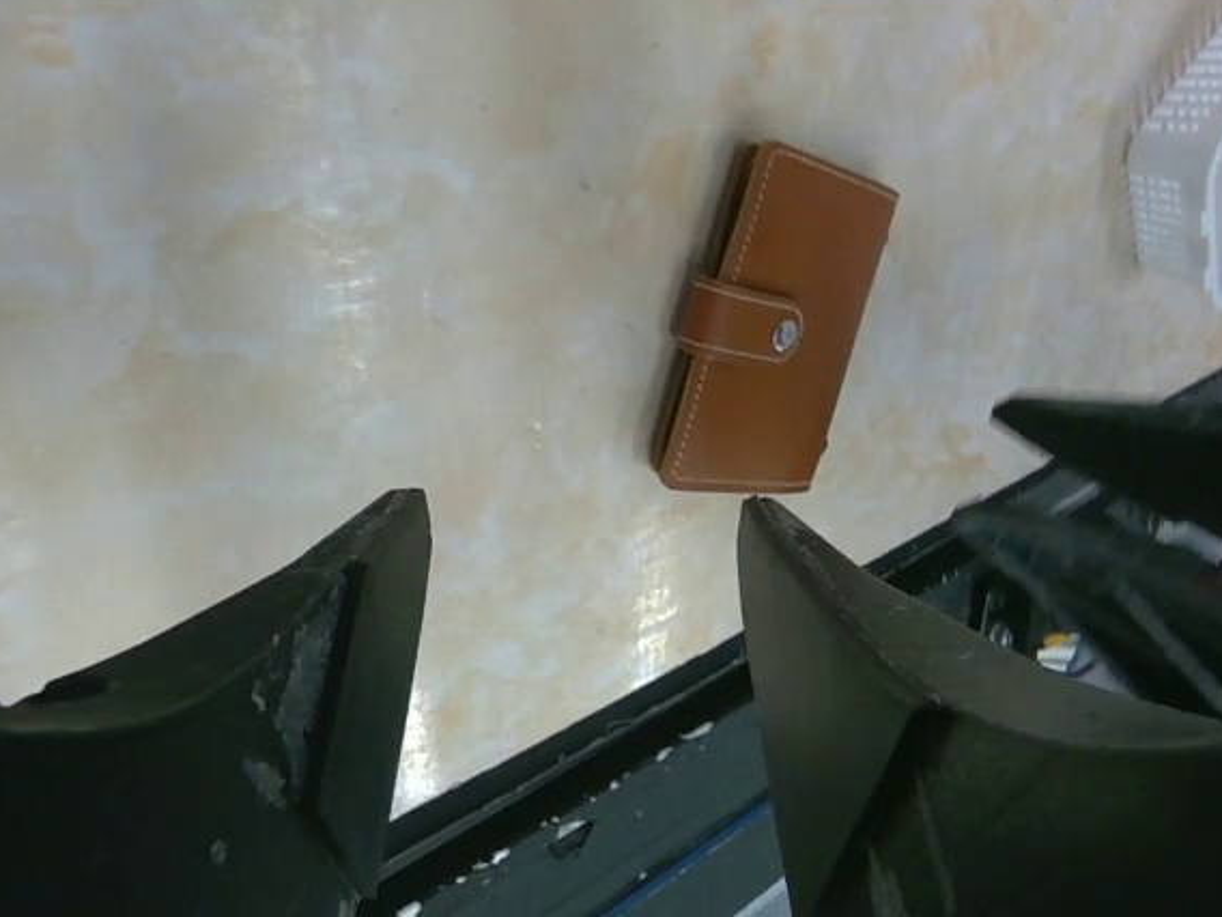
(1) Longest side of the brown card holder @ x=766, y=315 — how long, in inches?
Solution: Estimated 4.1 inches.
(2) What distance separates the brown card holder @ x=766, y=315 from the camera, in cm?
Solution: The camera is 27.2 centimeters from the brown card holder @ x=766, y=315.
